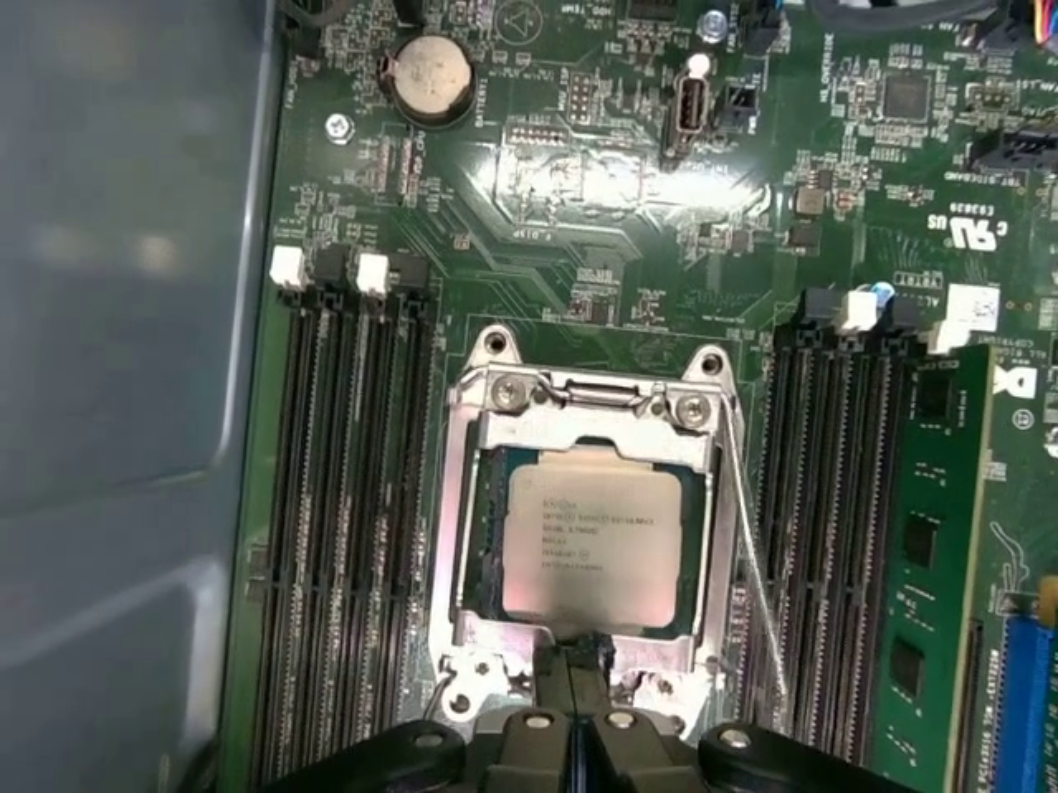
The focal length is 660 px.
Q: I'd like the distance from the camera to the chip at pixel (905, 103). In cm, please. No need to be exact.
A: 17 cm.
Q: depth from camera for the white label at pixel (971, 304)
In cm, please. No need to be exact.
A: 17 cm.
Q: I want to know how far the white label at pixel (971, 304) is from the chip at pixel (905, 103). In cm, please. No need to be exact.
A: 6 cm.
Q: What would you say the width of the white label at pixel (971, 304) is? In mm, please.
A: 14 mm.
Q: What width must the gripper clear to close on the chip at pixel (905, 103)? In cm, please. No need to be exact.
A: 1 cm.
